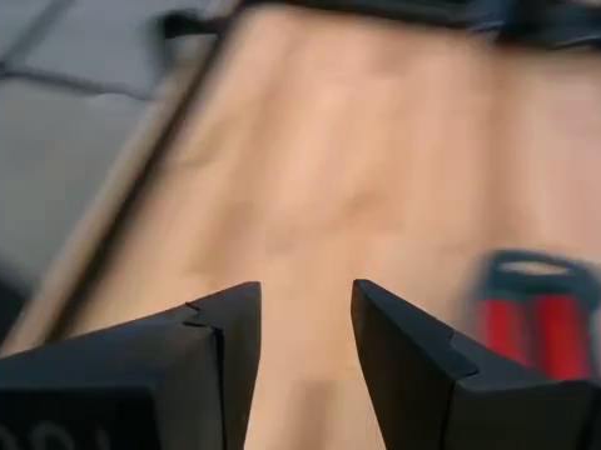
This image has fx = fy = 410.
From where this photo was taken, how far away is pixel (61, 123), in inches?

64.1 inches

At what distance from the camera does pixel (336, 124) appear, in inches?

18.1 inches

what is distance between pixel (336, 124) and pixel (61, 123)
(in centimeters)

159.5 centimeters

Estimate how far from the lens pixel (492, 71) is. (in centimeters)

51.0 centimeters

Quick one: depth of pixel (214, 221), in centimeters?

39.2 centimeters

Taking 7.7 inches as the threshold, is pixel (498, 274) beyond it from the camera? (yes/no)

yes

